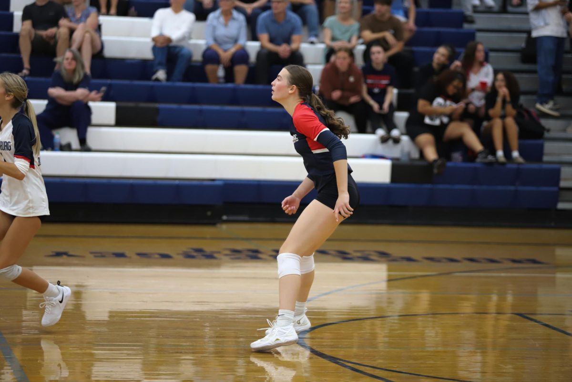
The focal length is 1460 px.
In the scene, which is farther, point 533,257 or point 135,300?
point 533,257

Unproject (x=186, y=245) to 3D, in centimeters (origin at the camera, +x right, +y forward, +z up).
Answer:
(-92, 1340, -50)

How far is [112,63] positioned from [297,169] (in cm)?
342

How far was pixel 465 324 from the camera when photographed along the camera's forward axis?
858cm

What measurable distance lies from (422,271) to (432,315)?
2948 millimetres

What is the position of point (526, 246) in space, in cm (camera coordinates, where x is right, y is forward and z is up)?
(242, 1473, -56)

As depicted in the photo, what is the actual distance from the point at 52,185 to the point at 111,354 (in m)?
8.64

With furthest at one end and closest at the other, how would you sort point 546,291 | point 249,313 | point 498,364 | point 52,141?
point 52,141 → point 546,291 → point 249,313 → point 498,364

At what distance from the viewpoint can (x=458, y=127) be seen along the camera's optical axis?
698 inches

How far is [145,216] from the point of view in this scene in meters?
15.9

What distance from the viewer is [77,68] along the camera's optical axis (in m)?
16.2

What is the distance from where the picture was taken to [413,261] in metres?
12.7

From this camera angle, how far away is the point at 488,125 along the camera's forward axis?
1800 cm

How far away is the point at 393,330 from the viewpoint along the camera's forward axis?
8.19m

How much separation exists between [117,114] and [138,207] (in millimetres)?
1903

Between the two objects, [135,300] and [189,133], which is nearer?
[135,300]

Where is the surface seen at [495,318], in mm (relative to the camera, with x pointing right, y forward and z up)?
(1282, 8937, -780)

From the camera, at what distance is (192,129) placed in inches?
692

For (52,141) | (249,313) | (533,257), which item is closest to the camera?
(249,313)

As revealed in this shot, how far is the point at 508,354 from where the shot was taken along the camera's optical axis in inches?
291

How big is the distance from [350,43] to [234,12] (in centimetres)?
158

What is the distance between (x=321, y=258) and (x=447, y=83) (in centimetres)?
541

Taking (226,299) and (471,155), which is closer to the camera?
(226,299)
